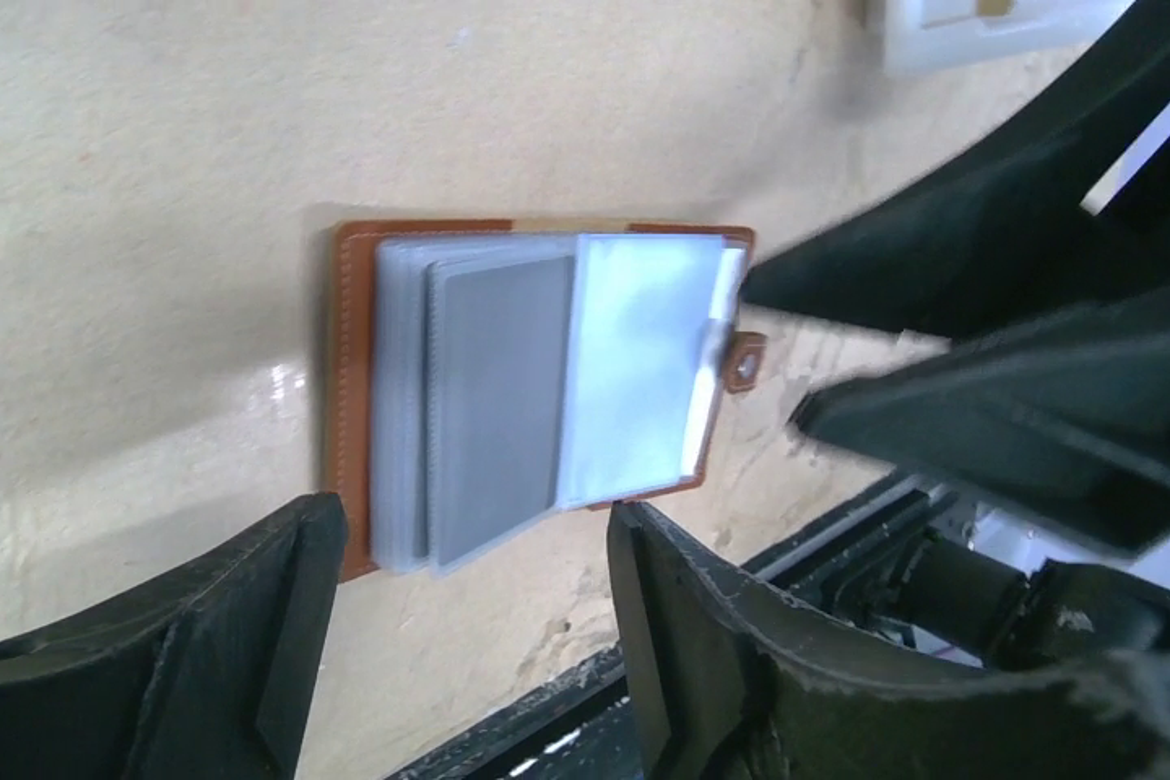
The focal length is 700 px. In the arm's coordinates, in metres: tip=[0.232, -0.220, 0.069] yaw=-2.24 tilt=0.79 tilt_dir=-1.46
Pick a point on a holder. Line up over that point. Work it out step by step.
Holder: pixel (343, 392)
Going straight down, the gripper lands at: (372, 439)
Error right in the picture ≈ -0.005 m
Error up in the picture ≈ 0.013 m
Picture right, in the arm's axes = (cos(yaw), sin(yaw)) = (cos(-2.24), sin(-2.24)) = (-0.620, -0.784)
Picture up, in the arm's axes = (-sin(yaw), cos(yaw)) = (0.784, -0.620)
Move = error right × picture right + error up × picture up = -0.005 × (-0.620, -0.784) + 0.013 × (0.784, -0.620) = (0.013, -0.004) m
Goal = tip + move = (0.232, -0.220) + (0.013, -0.004) = (0.245, -0.224) m
Distance to move = √(0.013² + (-0.004)²) = 0.014 m
Lined up before moving (within 0.02 m)? 0.014 < 0.02, so yes
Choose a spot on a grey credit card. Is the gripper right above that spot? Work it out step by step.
Grey credit card: pixel (504, 392)
Going straight down, the gripper lands at: (372, 439)
Error right in the picture ≈ 0.041 m
Error up in the picture ≈ 0.007 m
Picture right, in the arm's axes = (cos(yaw), sin(yaw)) = (cos(-2.24), sin(-2.24)) = (-0.620, -0.784)
Picture up, in the arm's axes = (-sin(yaw), cos(yaw)) = (0.784, -0.620)
Move = error right × picture right + error up × picture up = 0.041 × (-0.620, -0.784) + 0.007 × (0.784, -0.620) = (-0.020, -0.036) m
Goal = tip + move = (0.232, -0.220) + (-0.020, -0.036) = (0.212, -0.256) m
Distance to move = √((-0.020)² + (-0.036)²) = 0.041 m
Lined up (within 0.02 m)? 0.041 ≥ 0.02, so no
